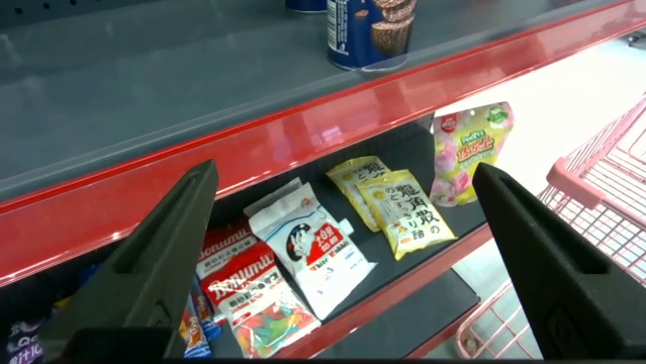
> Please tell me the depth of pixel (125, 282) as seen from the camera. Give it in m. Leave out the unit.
0.077
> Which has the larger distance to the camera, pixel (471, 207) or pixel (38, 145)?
pixel (471, 207)
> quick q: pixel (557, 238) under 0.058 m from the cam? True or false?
False.
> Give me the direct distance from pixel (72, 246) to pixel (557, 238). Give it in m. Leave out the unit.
0.226
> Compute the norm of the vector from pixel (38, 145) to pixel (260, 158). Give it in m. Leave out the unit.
0.132
